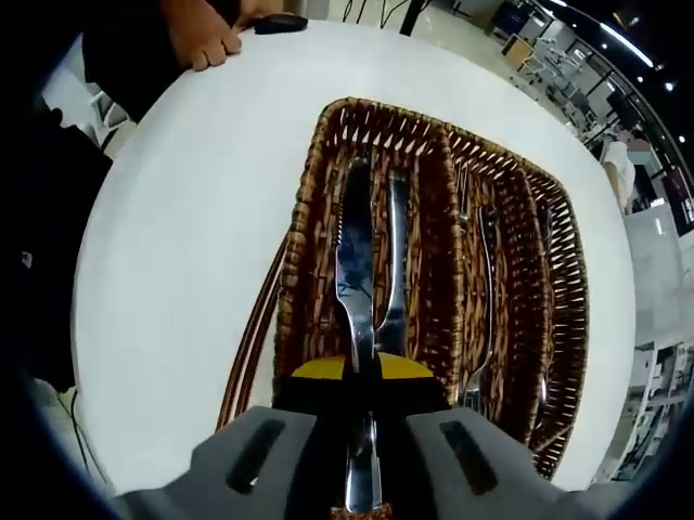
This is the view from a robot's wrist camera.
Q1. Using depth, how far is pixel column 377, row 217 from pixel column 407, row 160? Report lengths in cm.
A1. Around 6.1 cm.

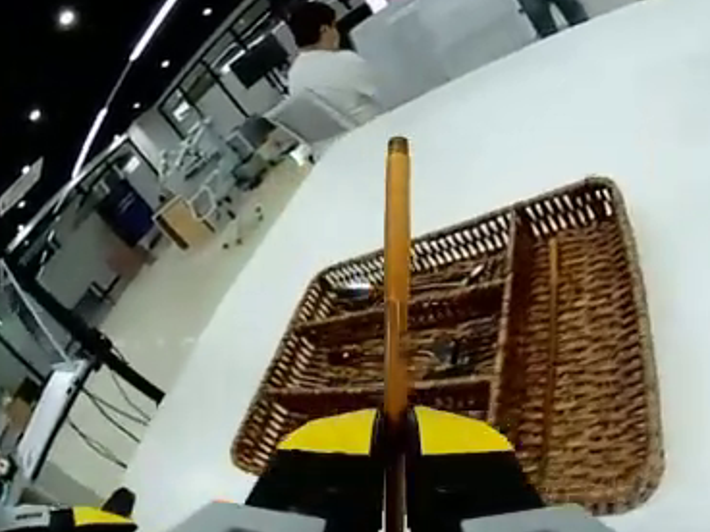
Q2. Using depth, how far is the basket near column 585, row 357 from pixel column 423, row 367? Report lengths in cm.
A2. Around 14.3 cm.

